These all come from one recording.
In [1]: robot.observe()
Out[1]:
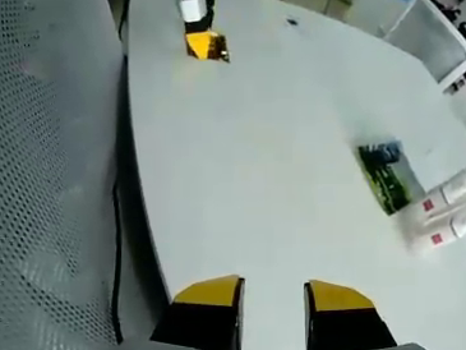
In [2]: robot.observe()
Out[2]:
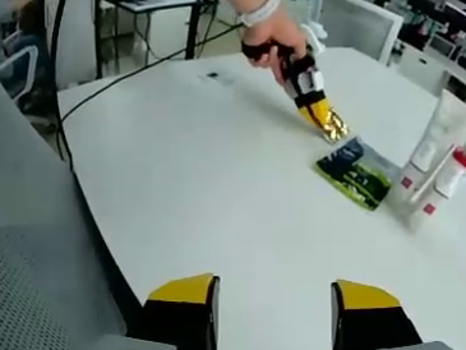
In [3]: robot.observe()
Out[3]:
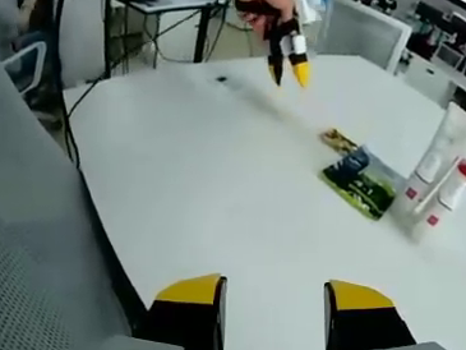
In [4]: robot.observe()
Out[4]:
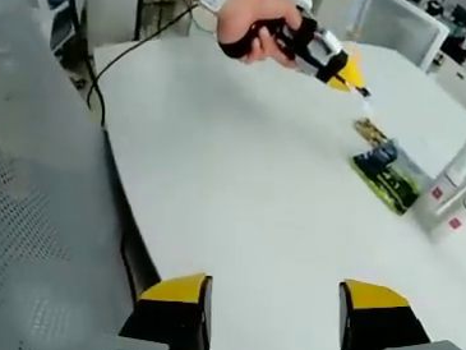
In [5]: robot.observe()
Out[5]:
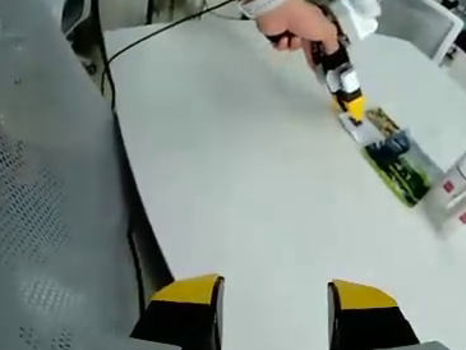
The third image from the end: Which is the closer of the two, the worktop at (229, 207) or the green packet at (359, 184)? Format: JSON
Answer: {"result": "worktop"}
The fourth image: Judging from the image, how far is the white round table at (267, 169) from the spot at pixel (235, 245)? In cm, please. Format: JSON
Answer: {"result_cm": 11.3}
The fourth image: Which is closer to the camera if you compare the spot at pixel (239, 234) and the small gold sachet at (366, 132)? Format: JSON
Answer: {"result": "spot at pixel (239, 234)"}
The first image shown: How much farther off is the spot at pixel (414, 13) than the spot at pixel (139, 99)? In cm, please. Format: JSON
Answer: {"result_cm": 60.2}
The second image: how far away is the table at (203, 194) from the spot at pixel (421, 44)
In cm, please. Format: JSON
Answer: {"result_cm": 243.0}
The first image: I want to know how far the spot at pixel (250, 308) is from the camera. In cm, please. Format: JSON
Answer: {"result_cm": 21.6}
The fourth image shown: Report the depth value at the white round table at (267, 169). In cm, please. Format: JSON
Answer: {"result_cm": 33.2}
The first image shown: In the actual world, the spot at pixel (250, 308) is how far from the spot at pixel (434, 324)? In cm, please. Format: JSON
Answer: {"result_cm": 31.1}
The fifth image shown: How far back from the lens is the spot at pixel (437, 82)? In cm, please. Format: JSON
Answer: {"result_cm": 66.2}
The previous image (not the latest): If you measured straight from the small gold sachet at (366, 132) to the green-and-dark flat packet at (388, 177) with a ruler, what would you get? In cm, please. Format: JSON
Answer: {"result_cm": 10.7}
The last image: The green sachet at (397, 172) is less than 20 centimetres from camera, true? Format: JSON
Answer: {"result": false}
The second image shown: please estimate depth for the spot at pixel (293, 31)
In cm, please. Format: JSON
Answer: {"result_cm": 37.4}
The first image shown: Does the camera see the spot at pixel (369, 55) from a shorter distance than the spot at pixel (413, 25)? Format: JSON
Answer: {"result": true}
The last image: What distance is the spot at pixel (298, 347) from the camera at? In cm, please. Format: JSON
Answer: {"result_cm": 19.7}
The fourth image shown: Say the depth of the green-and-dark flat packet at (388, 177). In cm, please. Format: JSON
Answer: {"result_cm": 36.2}
